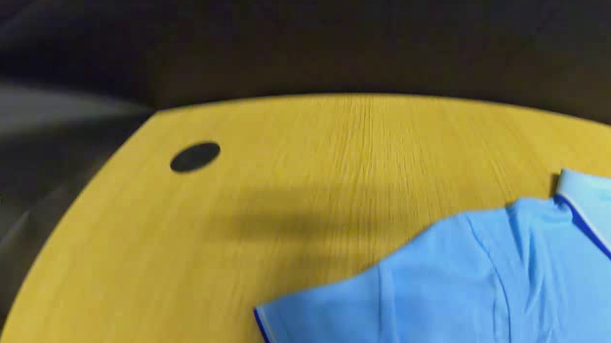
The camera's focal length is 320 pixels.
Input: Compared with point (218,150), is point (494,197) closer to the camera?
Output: Yes.
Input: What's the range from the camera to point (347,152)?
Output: 27 cm.
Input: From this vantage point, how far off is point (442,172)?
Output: 24 cm.
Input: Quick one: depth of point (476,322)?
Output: 13 cm.
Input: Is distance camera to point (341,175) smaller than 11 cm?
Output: No.
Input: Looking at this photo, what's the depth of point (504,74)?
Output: 29 cm.
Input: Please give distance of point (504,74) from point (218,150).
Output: 32 cm.
